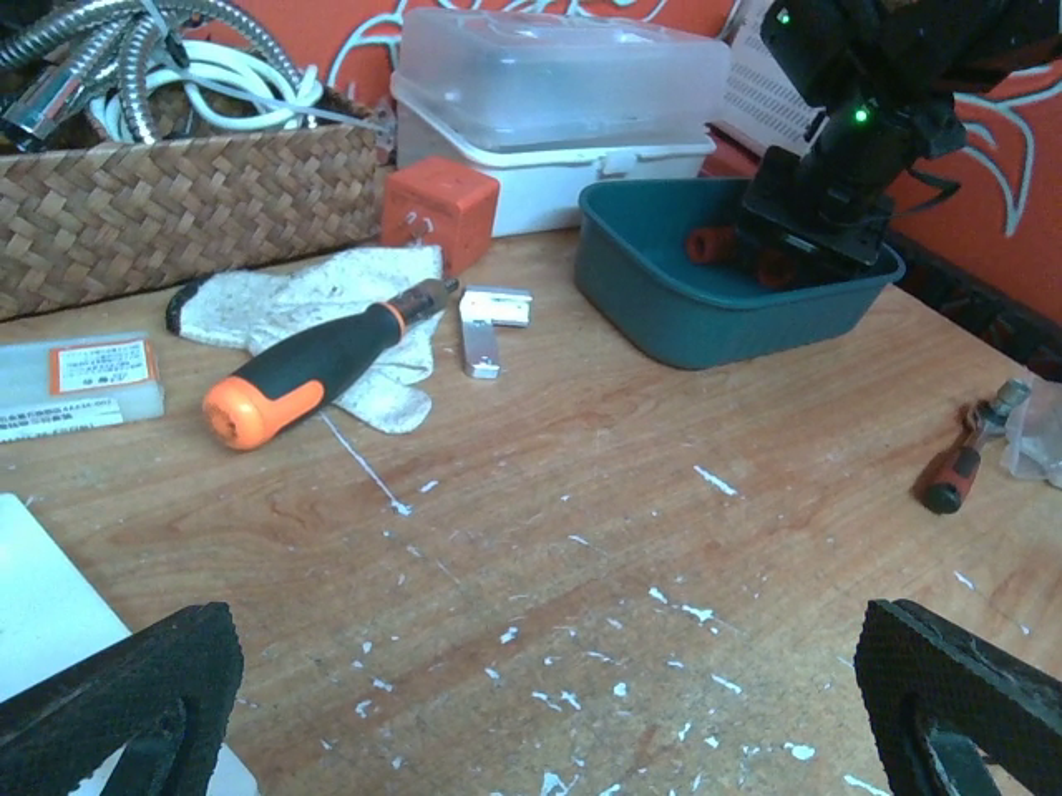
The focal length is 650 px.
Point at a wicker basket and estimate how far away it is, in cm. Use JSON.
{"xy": [108, 219], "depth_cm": 33.0}
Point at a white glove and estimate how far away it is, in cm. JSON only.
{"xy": [249, 310], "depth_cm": 37.2}
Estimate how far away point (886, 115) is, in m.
0.361
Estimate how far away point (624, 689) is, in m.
0.258
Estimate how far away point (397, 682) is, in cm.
24.1
